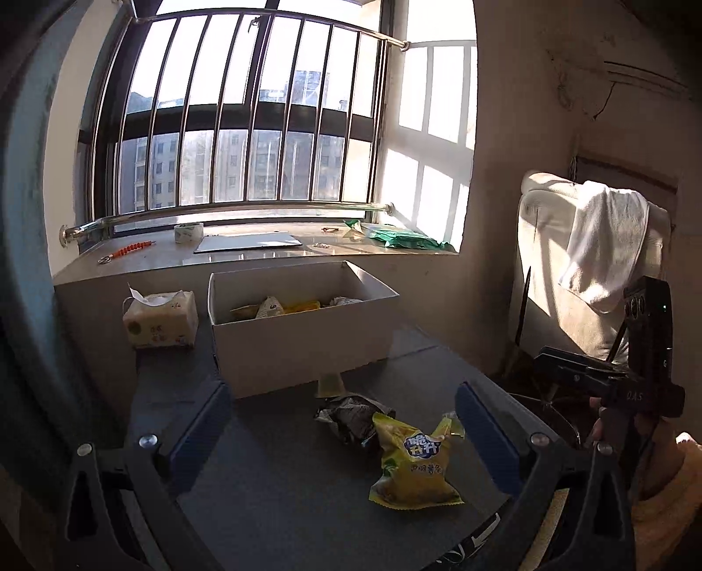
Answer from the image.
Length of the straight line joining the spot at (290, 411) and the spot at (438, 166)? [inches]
approx 35.7 in
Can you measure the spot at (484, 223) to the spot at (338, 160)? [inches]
The distance is about 24.1 in.
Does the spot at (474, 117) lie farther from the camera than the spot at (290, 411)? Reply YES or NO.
YES
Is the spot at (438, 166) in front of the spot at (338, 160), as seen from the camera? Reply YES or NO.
YES
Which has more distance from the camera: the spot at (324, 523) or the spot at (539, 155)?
The spot at (539, 155), it's more distant.
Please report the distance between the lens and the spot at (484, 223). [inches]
Somewhere near 32.2 in.
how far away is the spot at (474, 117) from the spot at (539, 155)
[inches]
~17.2 in
